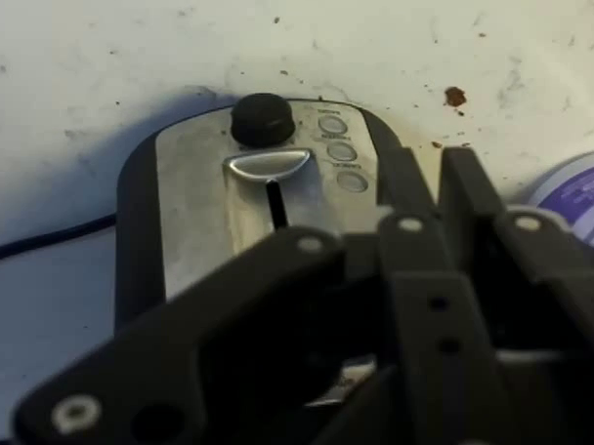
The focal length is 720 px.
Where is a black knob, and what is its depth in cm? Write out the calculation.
Position in the image: (265, 126)
Edges: (232, 120), (292, 120)
Apparent size = 292 - 232 = 60 px
Actual size ≈ 2.7 cm
Depth = focal length * actual size / apparent size = 720 * 2.7 / 60 = 32.4 cm
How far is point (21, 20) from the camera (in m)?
0.320
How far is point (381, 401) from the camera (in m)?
0.088
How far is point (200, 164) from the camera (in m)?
0.314
